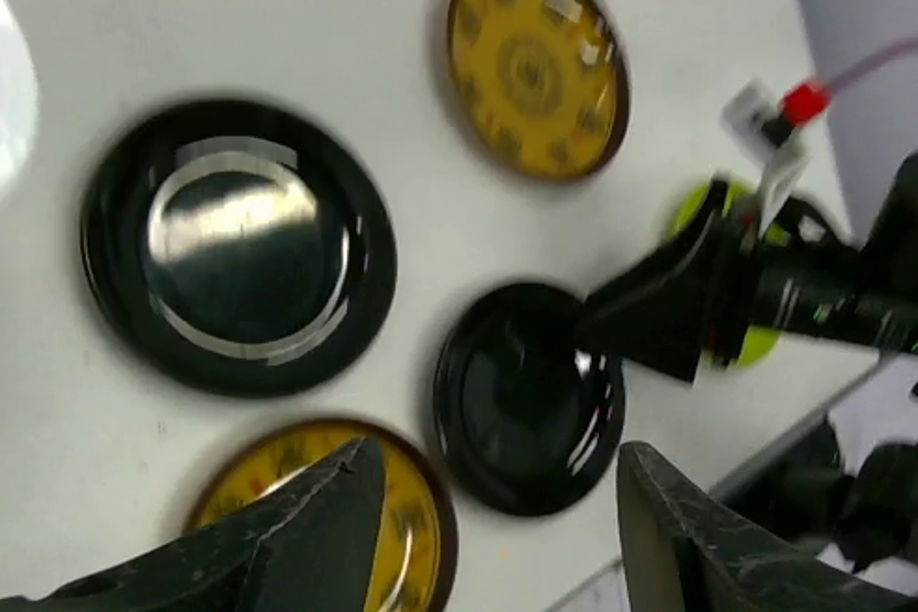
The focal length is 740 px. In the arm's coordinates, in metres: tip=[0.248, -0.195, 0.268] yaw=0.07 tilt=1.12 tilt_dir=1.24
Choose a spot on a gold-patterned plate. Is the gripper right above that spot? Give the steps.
Gold-patterned plate: pixel (540, 75)
Where the gripper would land: (179, 445)
Gap right in the picture ≈ 0.208 m
Gap up in the picture ≈ 0.244 m
Picture right, in the arm's axes = (cos(yaw), sin(yaw)) = (cos(0.07), sin(0.07)) = (0.998, 0.070)
Picture up, in the arm's axes = (-sin(yaw), cos(yaw)) = (-0.070, 0.998)
Move = gap right × picture right + gap up × picture up = 0.208 × (0.998, 0.070) + 0.244 × (-0.070, 0.998) = (0.191, 0.258) m
Target = tip + move = (0.248, -0.195) + (0.191, 0.258) = (0.439, 0.063) m
Distance to move = √(0.191² + 0.258²) = 0.321 m
Lined up (within 0.02 m)? 0.321 ≥ 0.02, so no
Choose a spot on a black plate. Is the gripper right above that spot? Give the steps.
Black plate: pixel (527, 407)
Where the gripper would land: (179, 445)
Gap right in the picture ≈ 0.203 m
Gap up in the picture ≈ 0.024 m
Picture right, in the arm's axes = (cos(yaw), sin(yaw)) = (cos(0.07), sin(0.07)) = (0.998, 0.070)
Picture up, in the arm's axes = (-sin(yaw), cos(yaw)) = (-0.070, 0.998)
Move = gap right × picture right + gap up × picture up = 0.203 × (0.998, 0.070) + 0.024 × (-0.070, 0.998) = (0.201, 0.038) m
Target = tip + move = (0.248, -0.195) + (0.201, 0.038) = (0.449, -0.157) m
Distance to move = √(0.201² + 0.038²) = 0.205 m
Lined up (within 0.02 m)? 0.205 ≥ 0.02, so no
